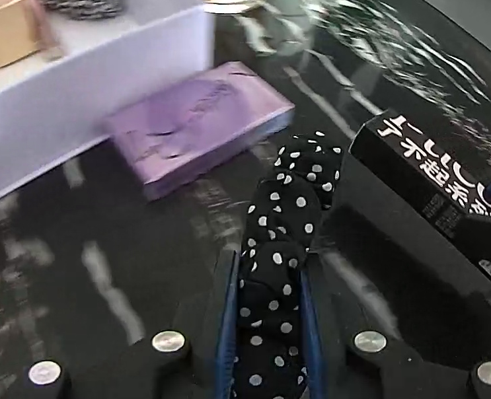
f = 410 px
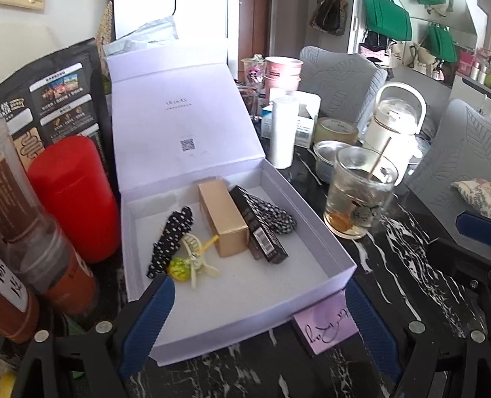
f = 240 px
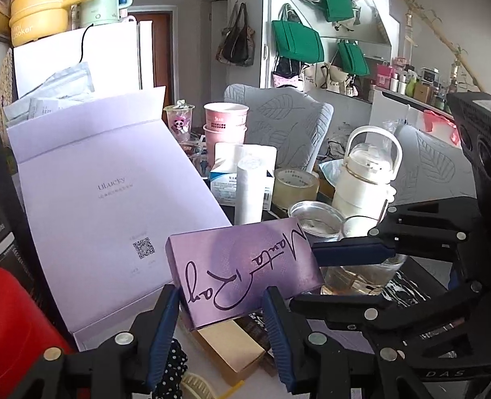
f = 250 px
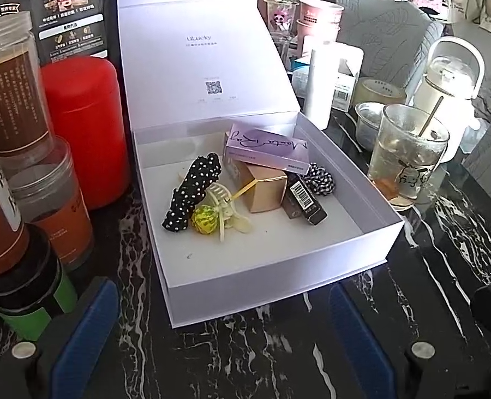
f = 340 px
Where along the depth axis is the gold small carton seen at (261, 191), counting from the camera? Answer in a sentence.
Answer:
The distance from the camera to the gold small carton seen at (261, 191) is 34.2 cm.
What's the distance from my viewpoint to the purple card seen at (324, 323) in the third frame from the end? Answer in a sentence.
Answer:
The camera depth at the purple card seen at (324, 323) in the third frame from the end is 21.4 cm.
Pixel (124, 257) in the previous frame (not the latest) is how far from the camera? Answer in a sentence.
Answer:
The depth of pixel (124, 257) in the previous frame (not the latest) is 22.5 cm.
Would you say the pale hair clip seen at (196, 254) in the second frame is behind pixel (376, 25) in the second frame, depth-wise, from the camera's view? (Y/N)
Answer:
N
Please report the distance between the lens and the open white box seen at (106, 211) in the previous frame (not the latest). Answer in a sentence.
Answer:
From the lens, the open white box seen at (106, 211) in the previous frame (not the latest) is about 24.0 cm away.
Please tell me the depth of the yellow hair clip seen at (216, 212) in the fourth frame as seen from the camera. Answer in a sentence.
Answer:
Along the camera's viewing axis, the yellow hair clip seen at (216, 212) in the fourth frame is 32.4 cm out.
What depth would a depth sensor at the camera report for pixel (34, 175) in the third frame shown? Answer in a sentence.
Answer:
Relative to the camera, pixel (34, 175) in the third frame shown sits at a depth of 21.8 cm.
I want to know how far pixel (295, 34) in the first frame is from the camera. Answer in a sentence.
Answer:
Pixel (295, 34) in the first frame sits 28.5 cm from the camera.
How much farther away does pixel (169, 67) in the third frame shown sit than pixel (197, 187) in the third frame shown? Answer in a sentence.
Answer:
Pixel (169, 67) in the third frame shown sits deeper in the scene than pixel (197, 187) in the third frame shown, by 298.2 cm.
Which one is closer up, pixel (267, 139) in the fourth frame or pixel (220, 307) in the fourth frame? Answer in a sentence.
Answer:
Measured from the camera, the closer of pixel (267, 139) in the fourth frame and pixel (220, 307) in the fourth frame is pixel (220, 307) in the fourth frame.
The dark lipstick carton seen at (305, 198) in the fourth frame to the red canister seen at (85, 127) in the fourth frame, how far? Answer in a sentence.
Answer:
The 3D distance between the dark lipstick carton seen at (305, 198) in the fourth frame and the red canister seen at (85, 127) in the fourth frame comes to 22.9 cm.
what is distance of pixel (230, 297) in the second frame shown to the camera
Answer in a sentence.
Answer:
The estimated depth of pixel (230, 297) in the second frame shown from the camera is 25.4 cm.
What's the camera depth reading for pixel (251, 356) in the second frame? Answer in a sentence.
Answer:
From the lens, pixel (251, 356) in the second frame is about 20.5 cm away.
